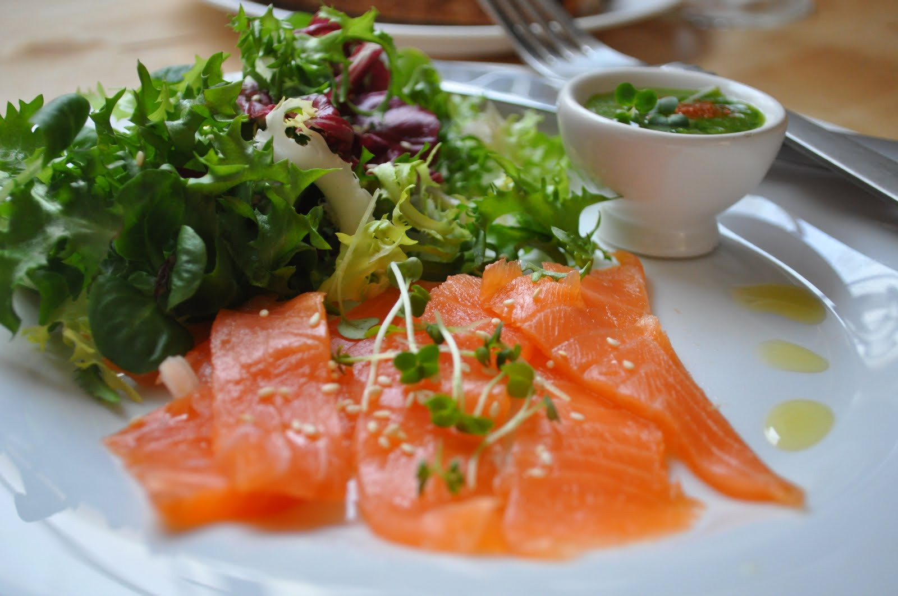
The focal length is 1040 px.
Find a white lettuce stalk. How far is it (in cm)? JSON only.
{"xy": [317, 157], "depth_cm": 27.3}
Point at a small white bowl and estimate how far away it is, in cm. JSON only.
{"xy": [665, 161], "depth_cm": 29.0}
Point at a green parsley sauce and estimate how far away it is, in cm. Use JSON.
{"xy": [693, 109], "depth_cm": 30.1}
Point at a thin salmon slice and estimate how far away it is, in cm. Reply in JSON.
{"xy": [635, 379], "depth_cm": 23.4}
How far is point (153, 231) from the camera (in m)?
0.247
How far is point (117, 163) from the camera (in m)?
0.254
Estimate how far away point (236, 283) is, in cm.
25.6
